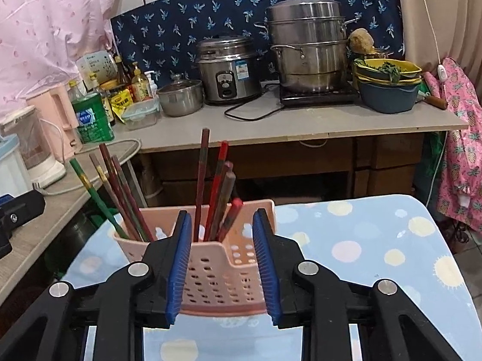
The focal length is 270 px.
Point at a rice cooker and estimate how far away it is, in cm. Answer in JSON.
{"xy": [228, 59], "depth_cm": 95.1}
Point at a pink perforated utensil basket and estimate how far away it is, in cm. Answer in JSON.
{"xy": [223, 280], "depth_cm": 27.9}
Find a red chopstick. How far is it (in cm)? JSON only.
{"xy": [206, 131], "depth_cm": 30.3}
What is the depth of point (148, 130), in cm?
96.3
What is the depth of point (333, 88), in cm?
85.2
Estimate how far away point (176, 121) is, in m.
0.996
